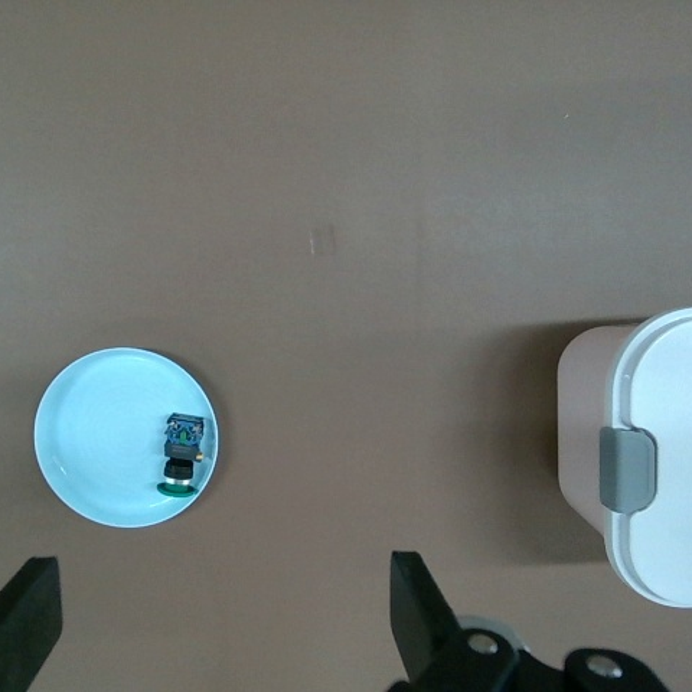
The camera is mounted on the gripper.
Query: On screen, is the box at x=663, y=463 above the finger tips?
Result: Yes
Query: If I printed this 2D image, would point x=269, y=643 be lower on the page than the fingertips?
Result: Yes
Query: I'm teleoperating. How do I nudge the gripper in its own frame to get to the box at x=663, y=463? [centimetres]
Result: Right 30.9 centimetres, down 4.3 centimetres and forward 24.8 centimetres
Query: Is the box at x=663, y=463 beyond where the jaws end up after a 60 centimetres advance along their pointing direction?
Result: No
